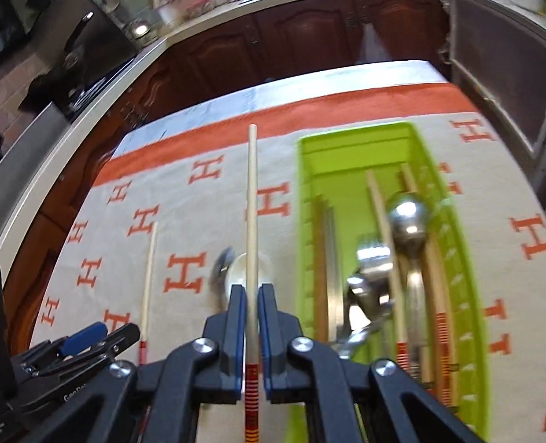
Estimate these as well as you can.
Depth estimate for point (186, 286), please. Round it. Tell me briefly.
About 25 centimeters.

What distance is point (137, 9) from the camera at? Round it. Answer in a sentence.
Its depth is about 80 centimeters.

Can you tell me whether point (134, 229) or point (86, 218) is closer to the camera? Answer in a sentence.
Point (134, 229) is closest.

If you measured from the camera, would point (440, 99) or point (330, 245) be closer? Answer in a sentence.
The closer one is point (330, 245).

